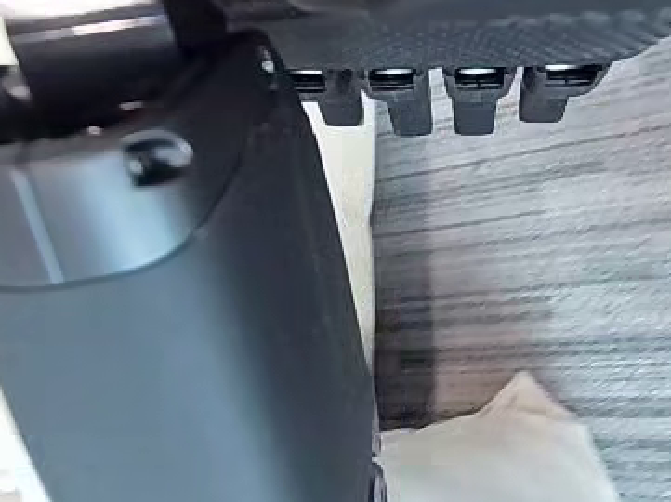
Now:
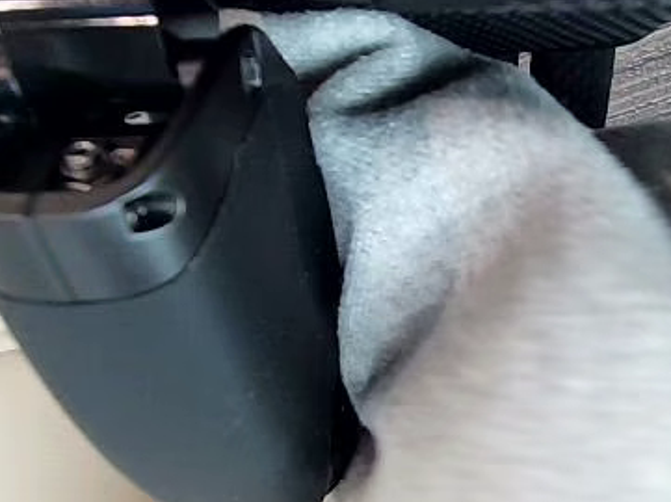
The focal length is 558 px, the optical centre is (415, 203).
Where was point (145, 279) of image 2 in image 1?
on the gripper
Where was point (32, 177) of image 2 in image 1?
on the gripper
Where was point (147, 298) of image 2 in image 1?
on the gripper
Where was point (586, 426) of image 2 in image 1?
out of view
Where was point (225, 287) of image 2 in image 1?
on the gripper
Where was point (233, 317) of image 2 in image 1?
on the gripper
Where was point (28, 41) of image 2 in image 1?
on the gripper
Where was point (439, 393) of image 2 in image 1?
out of view
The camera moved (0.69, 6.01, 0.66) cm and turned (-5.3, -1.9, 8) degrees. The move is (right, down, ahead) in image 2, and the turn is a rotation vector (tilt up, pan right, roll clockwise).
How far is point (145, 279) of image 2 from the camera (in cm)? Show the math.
Match in image 1: it moves with the camera, so can't triangulate
Depth by eye ~ 4.9 cm
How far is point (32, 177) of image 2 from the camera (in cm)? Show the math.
Match in image 1: it moves with the camera, so can't triangulate
Depth by eye ~ 5.0 cm
